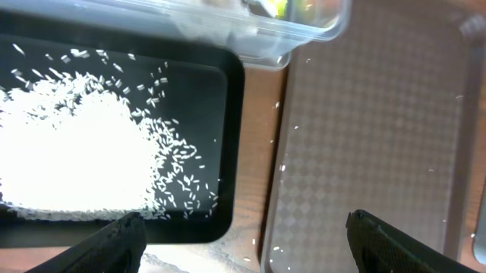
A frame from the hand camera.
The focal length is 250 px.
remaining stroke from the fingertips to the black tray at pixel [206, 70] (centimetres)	19.8
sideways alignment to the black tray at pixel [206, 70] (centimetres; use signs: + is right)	-4.1
